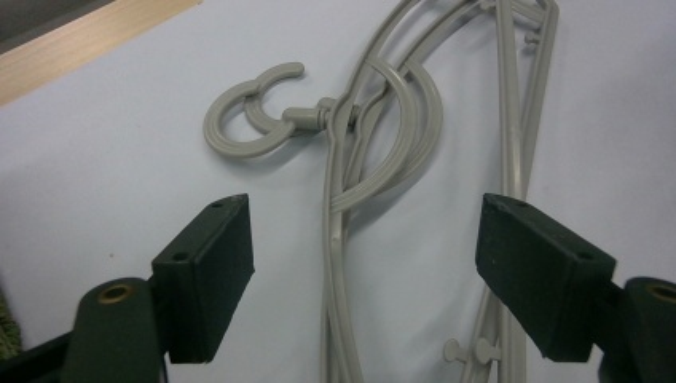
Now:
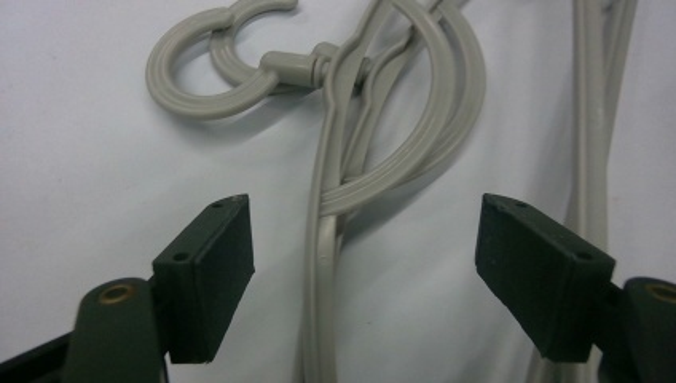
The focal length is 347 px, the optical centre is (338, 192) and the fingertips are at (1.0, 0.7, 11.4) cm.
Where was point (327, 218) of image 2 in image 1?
[336, 214]
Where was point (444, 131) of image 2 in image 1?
[414, 150]
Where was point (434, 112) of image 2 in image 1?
[404, 138]
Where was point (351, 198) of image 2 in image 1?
[352, 199]
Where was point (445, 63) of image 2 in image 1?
[409, 104]
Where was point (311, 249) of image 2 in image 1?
[326, 239]
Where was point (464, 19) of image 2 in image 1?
[425, 71]
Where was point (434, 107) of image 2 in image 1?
[403, 135]
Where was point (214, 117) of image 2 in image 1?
[251, 156]
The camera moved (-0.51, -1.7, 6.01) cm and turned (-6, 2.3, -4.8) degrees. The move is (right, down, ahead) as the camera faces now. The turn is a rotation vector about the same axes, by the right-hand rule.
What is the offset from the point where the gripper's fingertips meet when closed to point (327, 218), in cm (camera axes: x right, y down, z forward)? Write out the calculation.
Match in image 1: (336, 214)
Lens distortion: small
Without the rotation = (336, 214) rotated by (6, -2.3, 4.8) degrees = (322, 177)
Shift in y = 177 − 218 = -41 px
Pixels from centre = 177 − 192 = -15 px
Depth = (focal length × move down − pixels from centre × move ahead) / shift = (347 × (-1.7) − (-15) × 6.01) / (-41) = (-589.9 − (-90.15)) / (-41) = -499.75 / (-41) = 12.2 cm
Right of the camera = (x − centre x) × depth / focal length = (327 − 338) × 12.2 / 347 = -0.4 cm
Down from the camera = (y − centre y) × depth / focal length = (218 − 192) × 12.2 / 347 = 0.9 cm
From the fingertips = (right, down, depth) − fingertips = (-0.4, 0.9, 12.2) − (1.0, 0.7, 11.4) = (-1.4, 0.2, 0.8) cm
Between the fingers? maybe
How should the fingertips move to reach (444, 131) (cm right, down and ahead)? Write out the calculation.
Match in image 1: (414, 150)
Lens distortion: small
Without the rotation = (414, 150) rotated by (6, -2.3, 4.8) degrees = (406, 119)
Shift in x = 406 − 444 = -38 px
Pixels from centre = 406 − 338 = 68 px
Depth = (focal length × move right − pixels from centre × move ahead) / shift = (347 × (-0.51) − 68 × 6.01) / (-38) = (-176.97 − 408.68) / (-38) = -585.65 / (-38) = 15.4 cm
Right of the camera = (x − centre x) × depth / focal length = (444 − 338) × 15.4 / 347 = 4.7 cm
Down from the camera = (y − centre y) × depth / focal length = (131 − 192) × 15.4 / 347 = -2.7 cm
From the fingertips = (right, down, depth) − fingertips = (4.7, -2.7, 15.4) − (1.0, 0.7, 11.4) = (3.7, -3.4, 4.0) cm
Between the fingers? no
